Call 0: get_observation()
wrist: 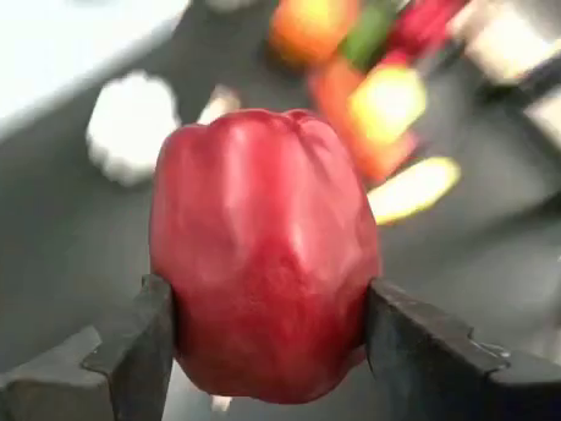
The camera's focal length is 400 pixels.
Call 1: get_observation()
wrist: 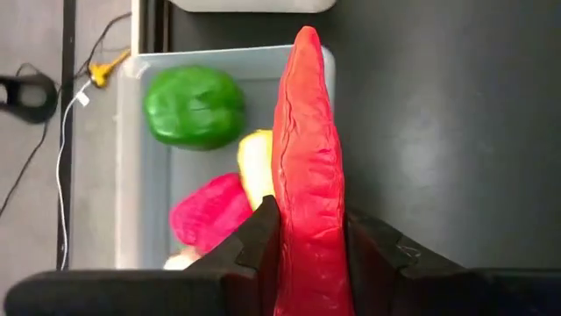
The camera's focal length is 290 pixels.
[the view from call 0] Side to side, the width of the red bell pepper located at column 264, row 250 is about 2.4 inches.
